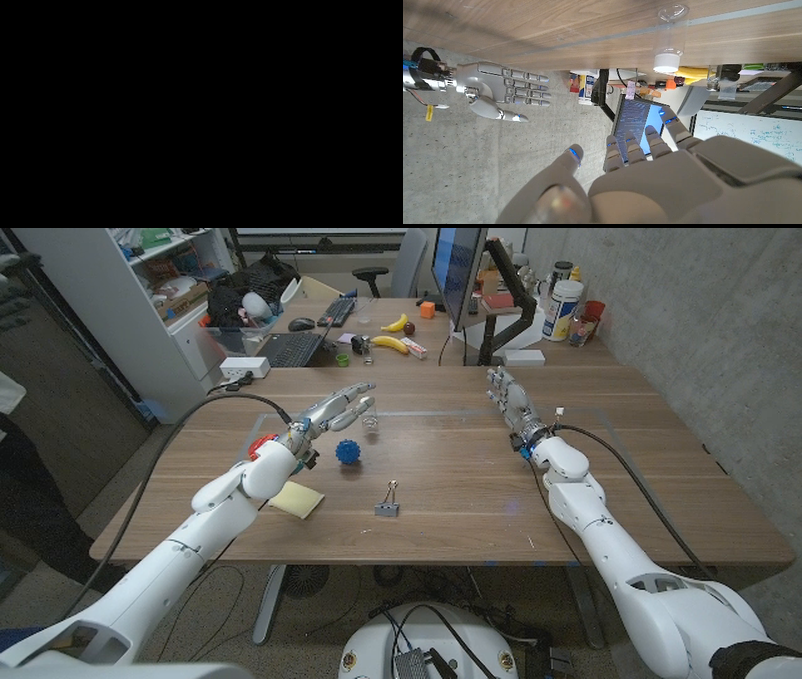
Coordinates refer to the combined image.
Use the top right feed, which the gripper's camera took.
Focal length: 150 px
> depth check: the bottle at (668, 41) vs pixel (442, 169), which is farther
pixel (442, 169)
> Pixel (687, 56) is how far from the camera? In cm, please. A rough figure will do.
~41cm
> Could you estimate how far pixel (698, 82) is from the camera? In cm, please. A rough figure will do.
~95cm
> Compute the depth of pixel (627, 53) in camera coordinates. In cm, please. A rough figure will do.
~45cm
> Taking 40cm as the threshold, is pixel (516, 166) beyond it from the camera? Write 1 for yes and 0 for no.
1
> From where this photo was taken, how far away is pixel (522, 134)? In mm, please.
~1015mm
